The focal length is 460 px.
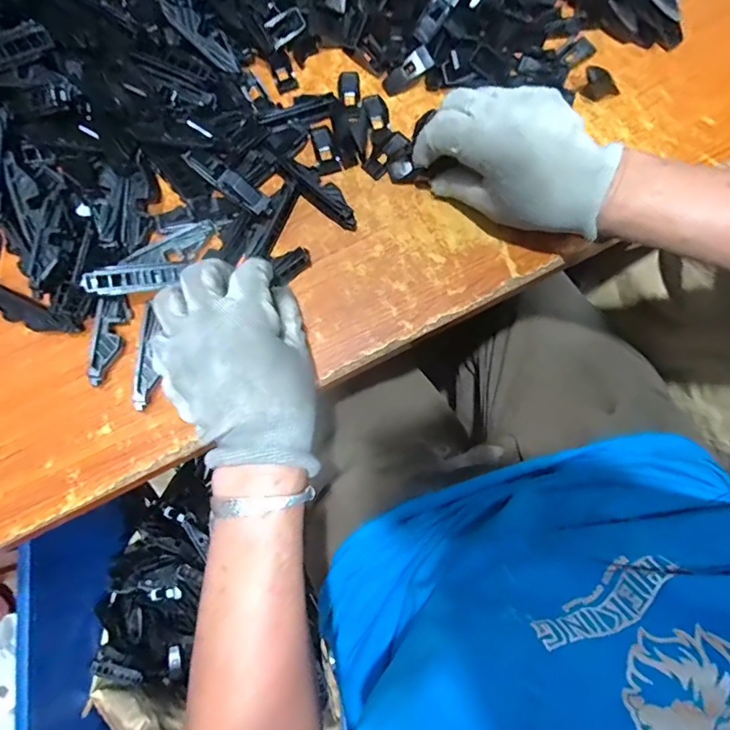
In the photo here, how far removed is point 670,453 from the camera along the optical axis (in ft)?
1.328

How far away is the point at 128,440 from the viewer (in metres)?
0.338

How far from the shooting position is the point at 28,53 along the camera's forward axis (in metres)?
0.341

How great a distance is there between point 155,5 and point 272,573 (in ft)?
1.368

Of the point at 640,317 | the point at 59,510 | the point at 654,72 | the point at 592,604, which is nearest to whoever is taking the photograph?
the point at 592,604

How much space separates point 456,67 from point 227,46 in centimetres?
17.9

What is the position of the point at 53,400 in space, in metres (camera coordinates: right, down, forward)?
(-0.232, 0.027, 0.343)

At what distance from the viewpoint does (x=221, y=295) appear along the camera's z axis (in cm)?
28.4

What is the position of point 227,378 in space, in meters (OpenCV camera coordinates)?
(-0.081, 0.008, 0.271)

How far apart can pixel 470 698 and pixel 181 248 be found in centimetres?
34.0

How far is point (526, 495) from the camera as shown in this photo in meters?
0.371

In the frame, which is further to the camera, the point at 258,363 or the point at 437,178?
the point at 437,178

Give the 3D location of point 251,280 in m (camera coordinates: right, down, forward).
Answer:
(-0.071, -0.053, 0.288)

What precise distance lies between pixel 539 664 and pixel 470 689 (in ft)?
0.116

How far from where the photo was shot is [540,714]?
20.1 cm

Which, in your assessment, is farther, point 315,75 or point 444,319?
point 315,75

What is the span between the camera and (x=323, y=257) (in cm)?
36.1

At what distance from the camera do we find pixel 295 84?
1.270 feet

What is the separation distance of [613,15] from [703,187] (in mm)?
202

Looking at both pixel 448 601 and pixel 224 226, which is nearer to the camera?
pixel 448 601

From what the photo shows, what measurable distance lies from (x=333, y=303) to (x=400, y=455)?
0.154 meters

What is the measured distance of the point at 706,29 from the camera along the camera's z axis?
0.389m

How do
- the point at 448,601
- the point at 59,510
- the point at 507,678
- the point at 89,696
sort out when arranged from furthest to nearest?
the point at 89,696 → the point at 59,510 → the point at 448,601 → the point at 507,678
